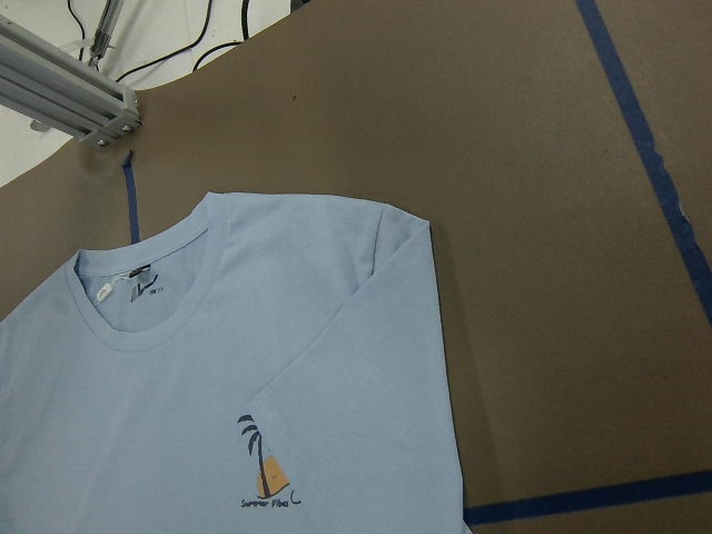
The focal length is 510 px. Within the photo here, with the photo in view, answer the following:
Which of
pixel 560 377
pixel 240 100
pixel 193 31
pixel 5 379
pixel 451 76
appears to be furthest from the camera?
pixel 193 31

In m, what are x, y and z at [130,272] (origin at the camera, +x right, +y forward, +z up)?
(-0.203, 0.460, -0.006)

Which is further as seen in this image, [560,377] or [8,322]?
[8,322]

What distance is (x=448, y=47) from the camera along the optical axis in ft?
1.195

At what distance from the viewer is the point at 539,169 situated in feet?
1.050

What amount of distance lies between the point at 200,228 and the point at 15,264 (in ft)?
0.837

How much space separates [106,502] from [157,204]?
10.05 inches

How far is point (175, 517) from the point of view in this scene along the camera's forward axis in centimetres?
38.9

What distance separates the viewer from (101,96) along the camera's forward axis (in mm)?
441

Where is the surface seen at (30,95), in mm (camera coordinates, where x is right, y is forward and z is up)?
(-265, 415, 138)

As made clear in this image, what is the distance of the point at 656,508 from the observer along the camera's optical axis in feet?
0.855

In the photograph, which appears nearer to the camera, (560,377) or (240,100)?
(560,377)

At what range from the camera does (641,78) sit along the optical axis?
0.303 metres

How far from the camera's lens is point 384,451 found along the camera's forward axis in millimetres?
327

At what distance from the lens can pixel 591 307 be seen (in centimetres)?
29.2

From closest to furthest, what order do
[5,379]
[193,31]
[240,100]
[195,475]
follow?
[195,475] → [240,100] → [5,379] → [193,31]

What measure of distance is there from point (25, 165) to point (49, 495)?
0.508 metres

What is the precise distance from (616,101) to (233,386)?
32.4 centimetres

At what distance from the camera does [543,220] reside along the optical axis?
1.026ft

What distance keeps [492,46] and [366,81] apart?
3.70 inches

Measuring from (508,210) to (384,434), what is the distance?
16.2cm

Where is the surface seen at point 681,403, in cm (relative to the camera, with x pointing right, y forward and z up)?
(16.7, 26.4, -7.1)

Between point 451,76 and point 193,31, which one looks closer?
point 451,76
